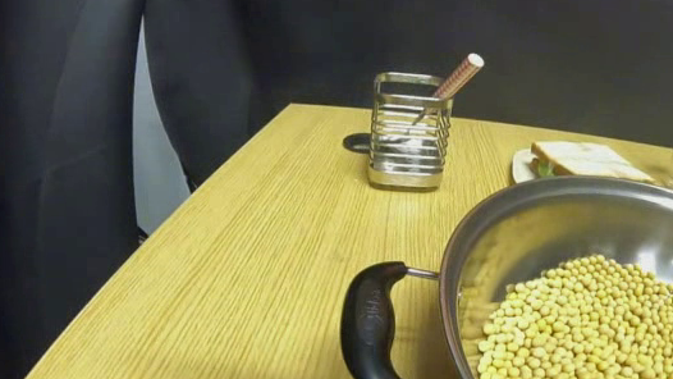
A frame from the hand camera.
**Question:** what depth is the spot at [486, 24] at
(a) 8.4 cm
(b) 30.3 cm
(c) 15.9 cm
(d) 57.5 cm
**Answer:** (d) 57.5 cm

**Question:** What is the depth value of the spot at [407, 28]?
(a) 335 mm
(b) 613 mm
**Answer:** (b) 613 mm

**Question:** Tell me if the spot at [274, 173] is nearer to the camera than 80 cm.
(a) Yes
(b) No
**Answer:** (a) Yes

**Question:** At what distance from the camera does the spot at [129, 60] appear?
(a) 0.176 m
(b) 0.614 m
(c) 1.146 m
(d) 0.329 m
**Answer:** (b) 0.614 m

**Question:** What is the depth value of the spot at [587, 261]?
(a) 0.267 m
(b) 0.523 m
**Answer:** (a) 0.267 m

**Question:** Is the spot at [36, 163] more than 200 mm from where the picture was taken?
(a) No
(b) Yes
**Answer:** (b) Yes

